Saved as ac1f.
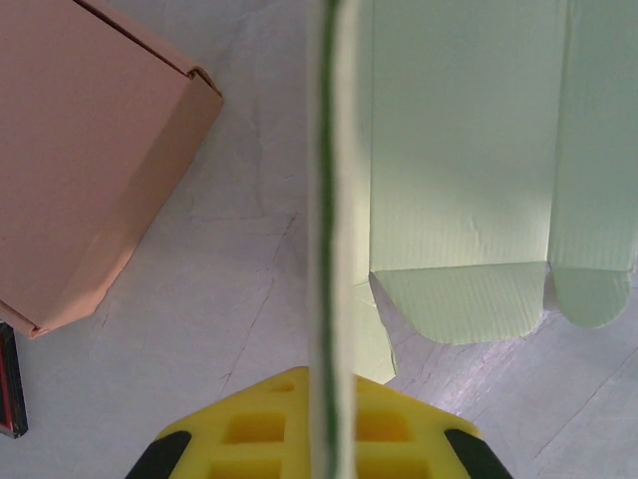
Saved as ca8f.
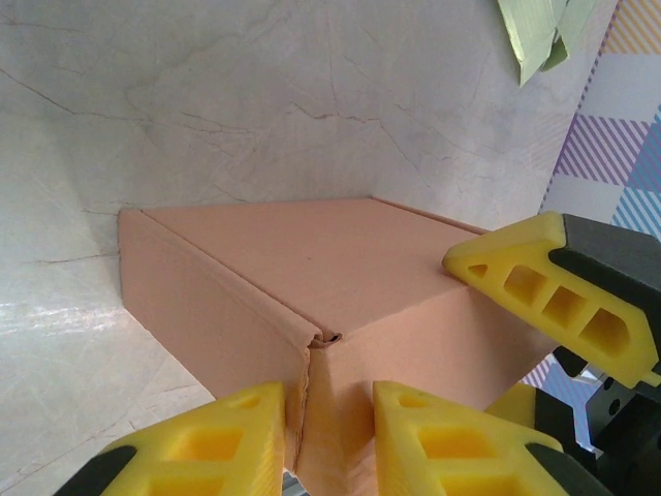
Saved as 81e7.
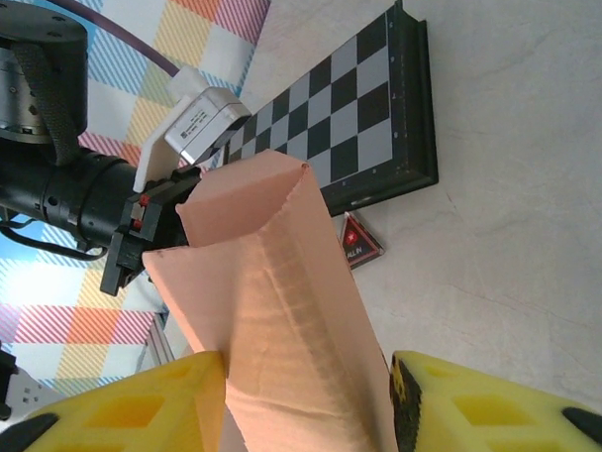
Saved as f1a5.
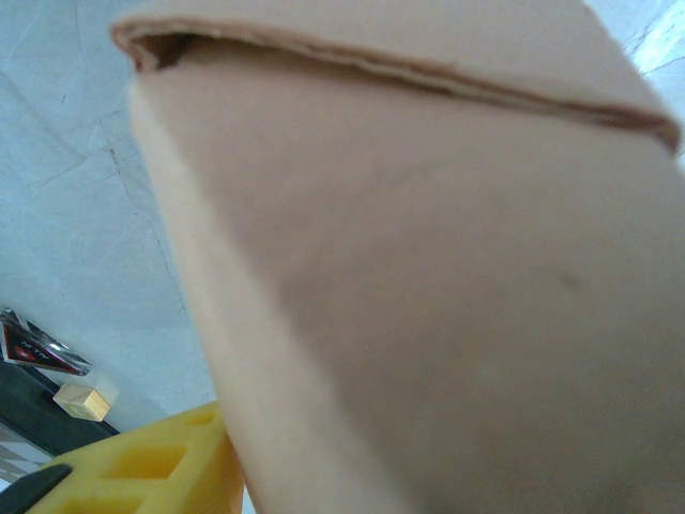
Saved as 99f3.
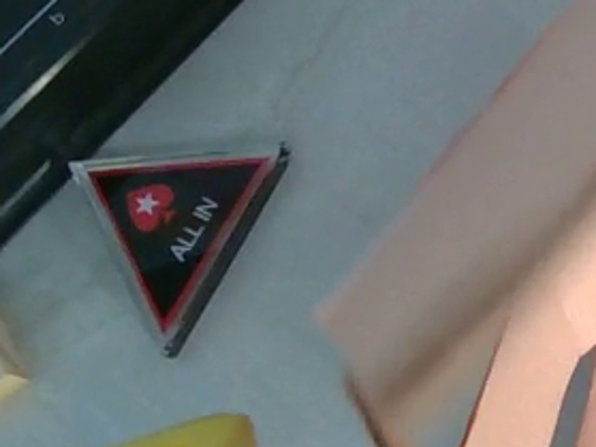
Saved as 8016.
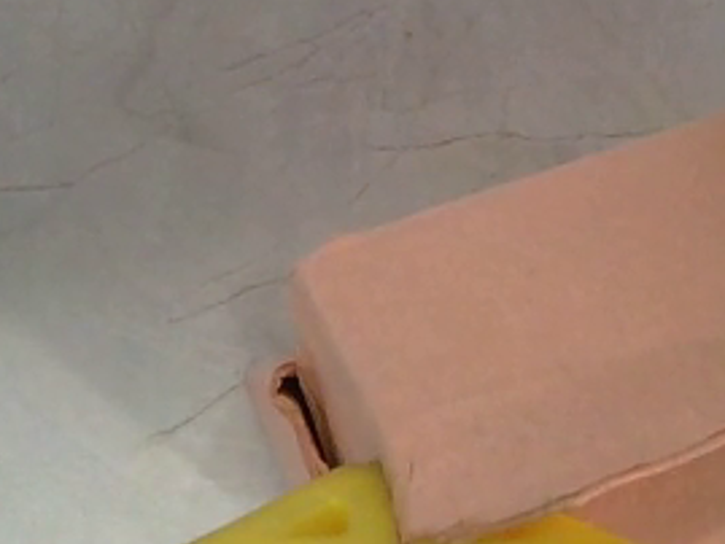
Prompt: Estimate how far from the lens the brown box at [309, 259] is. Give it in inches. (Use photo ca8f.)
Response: 5.0in

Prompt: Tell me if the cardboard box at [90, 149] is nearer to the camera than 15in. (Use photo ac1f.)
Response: Yes

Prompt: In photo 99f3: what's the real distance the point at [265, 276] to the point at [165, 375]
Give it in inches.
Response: 1.5in

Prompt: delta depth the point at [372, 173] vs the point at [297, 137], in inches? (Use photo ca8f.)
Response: 2.0in

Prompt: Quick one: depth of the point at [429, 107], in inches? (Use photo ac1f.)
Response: 7.8in

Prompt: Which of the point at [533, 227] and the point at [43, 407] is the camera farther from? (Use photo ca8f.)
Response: The point at [43, 407]

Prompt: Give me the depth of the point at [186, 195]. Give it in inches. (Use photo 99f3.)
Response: 10.2in

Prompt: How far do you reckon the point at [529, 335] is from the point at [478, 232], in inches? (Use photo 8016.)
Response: 0.6in

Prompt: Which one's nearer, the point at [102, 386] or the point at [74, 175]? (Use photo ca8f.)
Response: The point at [74, 175]

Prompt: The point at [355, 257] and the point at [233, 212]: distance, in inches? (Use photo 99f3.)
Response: 1.5in

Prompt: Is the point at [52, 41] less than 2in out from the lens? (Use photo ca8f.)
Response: No

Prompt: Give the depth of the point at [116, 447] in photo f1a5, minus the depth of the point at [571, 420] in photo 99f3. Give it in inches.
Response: -5.9in

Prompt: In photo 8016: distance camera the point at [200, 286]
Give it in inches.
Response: 8.0in

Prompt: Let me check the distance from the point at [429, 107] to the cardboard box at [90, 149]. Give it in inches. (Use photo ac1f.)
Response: 6.5in

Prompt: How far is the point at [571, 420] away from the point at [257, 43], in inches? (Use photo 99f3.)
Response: 6.0in

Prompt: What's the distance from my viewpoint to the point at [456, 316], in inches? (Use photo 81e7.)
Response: 12.1in

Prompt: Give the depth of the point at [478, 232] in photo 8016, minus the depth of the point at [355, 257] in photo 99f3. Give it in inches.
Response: -5.6in

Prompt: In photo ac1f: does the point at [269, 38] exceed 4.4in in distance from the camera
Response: Yes

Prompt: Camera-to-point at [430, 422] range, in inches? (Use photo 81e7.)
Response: 2.5in

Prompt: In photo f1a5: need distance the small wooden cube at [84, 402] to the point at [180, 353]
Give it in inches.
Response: 5.0in

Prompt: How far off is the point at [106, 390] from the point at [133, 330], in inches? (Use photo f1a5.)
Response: 4.5in

